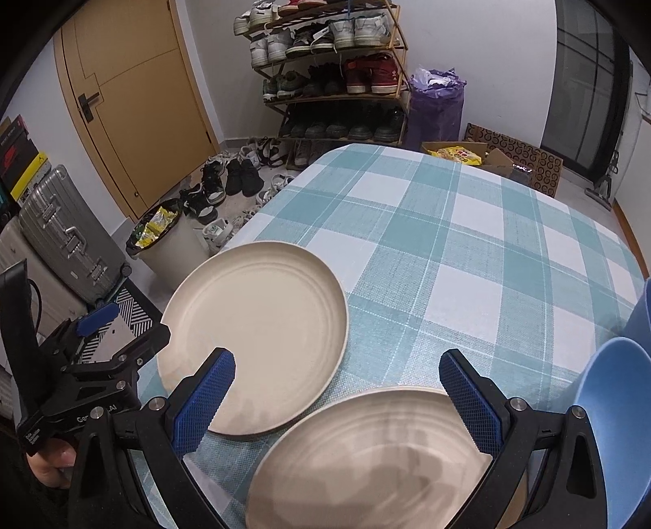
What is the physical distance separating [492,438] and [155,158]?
1993 mm

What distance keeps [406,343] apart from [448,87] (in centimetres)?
80.5

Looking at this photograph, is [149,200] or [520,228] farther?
[149,200]

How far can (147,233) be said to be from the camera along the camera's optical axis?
68.3 cm

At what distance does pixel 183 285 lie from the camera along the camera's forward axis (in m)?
0.24

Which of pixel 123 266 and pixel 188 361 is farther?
pixel 123 266

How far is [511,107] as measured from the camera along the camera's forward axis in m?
0.67

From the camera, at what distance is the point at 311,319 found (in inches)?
8.96

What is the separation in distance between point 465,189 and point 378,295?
241 millimetres

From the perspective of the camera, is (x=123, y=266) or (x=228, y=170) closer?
(x=123, y=266)

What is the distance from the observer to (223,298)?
249mm

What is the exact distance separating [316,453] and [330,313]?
0.398 ft

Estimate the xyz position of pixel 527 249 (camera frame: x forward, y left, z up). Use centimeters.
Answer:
(25.4, -24.8, 4.2)

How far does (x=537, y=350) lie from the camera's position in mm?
181

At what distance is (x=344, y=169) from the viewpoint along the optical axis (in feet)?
1.29

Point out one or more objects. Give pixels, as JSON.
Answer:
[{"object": "blue dish", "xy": [619, 411]}]

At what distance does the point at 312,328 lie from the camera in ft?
0.73

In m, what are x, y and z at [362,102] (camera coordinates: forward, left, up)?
(0.948, -0.117, 0.839)
